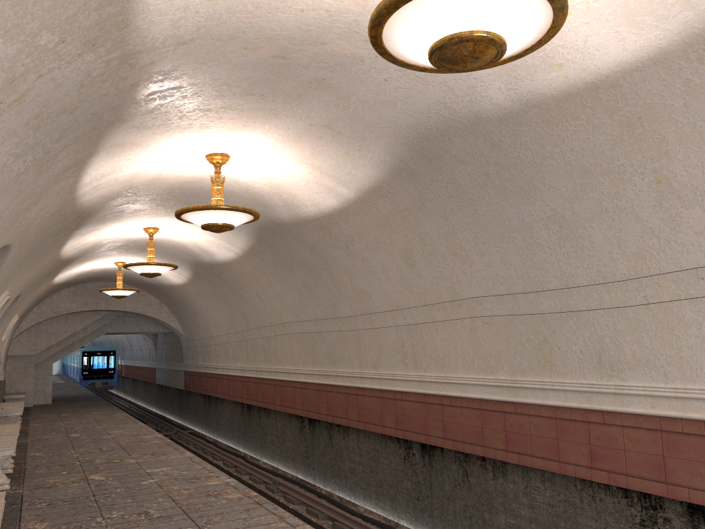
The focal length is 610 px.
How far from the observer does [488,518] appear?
7314 mm

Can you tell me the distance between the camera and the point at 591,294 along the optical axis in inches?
227

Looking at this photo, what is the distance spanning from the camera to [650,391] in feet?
17.5

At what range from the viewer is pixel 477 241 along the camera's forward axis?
6.77 meters

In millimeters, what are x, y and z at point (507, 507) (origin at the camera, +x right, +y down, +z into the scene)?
(1786, 2792, 7023)

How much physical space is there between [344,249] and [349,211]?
1.06m

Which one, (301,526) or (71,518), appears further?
(71,518)

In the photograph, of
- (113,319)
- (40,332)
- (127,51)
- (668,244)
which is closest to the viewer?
(127,51)

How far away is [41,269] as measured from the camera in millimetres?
11376

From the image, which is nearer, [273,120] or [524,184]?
[524,184]

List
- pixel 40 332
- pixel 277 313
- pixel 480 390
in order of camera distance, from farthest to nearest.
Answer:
pixel 40 332 → pixel 277 313 → pixel 480 390

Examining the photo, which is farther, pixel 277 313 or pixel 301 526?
pixel 277 313

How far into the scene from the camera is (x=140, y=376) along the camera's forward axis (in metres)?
30.8

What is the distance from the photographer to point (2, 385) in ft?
59.0

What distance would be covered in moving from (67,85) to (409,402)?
639 cm

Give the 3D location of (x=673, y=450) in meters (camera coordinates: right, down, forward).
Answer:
(2.70, 1.56, 5.13)

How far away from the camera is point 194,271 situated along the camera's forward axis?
15.1 meters

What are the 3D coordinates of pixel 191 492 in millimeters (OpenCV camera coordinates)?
(-1898, 2686, 7207)

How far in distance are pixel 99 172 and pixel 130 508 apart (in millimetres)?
3643

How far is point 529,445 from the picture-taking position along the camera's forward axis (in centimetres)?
661

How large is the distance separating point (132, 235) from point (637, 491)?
10.1 metres

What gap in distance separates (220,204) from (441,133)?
104 inches

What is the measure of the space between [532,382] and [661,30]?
3.84 metres
